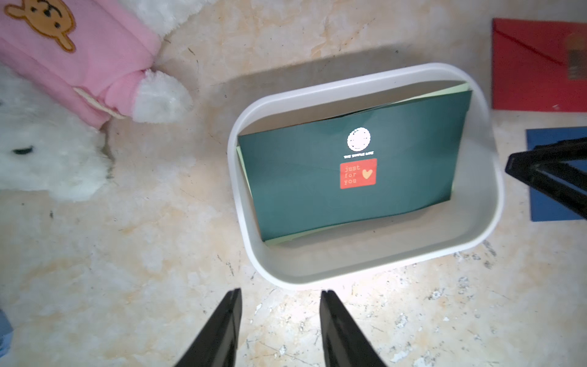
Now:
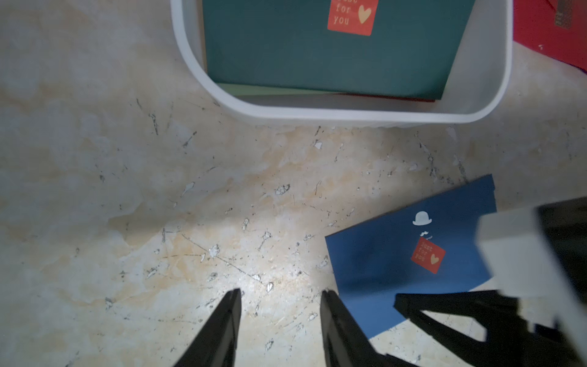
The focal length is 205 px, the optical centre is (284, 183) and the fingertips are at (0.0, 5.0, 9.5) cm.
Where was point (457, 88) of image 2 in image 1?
[461, 197]
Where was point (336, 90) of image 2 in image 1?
[354, 221]
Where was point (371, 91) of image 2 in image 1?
[384, 214]
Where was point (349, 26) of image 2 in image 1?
[357, 183]
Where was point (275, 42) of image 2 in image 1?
[304, 207]
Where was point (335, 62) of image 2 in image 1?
[351, 205]
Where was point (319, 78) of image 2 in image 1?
[340, 217]
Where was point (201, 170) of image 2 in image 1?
[265, 294]
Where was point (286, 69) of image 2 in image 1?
[314, 218]
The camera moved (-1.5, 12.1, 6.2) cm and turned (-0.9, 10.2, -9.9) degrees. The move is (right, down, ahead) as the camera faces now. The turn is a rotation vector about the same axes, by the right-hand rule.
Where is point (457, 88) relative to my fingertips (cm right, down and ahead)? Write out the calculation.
Match in image 1: (461, 197)
Lens distortion: small
With the camera's turn undone = (461, 197) rotated by (0.9, -10.2, 9.9) degrees = (401, 216)
Disparity in y = 216 - 88 = 128 px
Pixels from centre = 216 - 183 = 33 px
Depth = (focal length * move down - pixels from centre * move ahead) / disparity = (205 * 12.1 - 33 * 6.2) / 128 = (2480.5 - 204.6) / 128 = 2275.9 / 128 = 17.8 cm
Right of the camera: about 15.0 cm
Down from the camera: about -7.8 cm
Offset = (right, down, depth) - fingertips = (15.0, -7.8, 17.8) - (0.0, 5.0, 9.5) = (15.0, -12.8, 8.3) cm
Would the fingertips close on that exact spot? no
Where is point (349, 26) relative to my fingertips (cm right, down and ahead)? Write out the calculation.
Match in image 1: (357, 183)
Lens distortion: small
With the camera's turn undone = (357, 183) rotated by (0.9, -10.2, 9.9) degrees = (317, 189)
Disparity in y = 189 - 26 = 163 px
Pixels from centre = 189 - 183 = 6 px
Depth = (focal length * move down - pixels from centre * move ahead) / disparity = (205 * 12.1 - 6 * 6.2) / 163 = (2480.5 - 37.2) / 163 = 2443.3 / 163 = 15.0 cm
Right of the camera: about 4.7 cm
Down from the camera: about -10.8 cm
Offset = (right, down, depth) - fingertips = (4.7, -10.8, 15.0) - (0.0, 5.0, 9.5) = (4.7, -15.8, 5.5) cm
Would the fingertips close on that exact spot? no
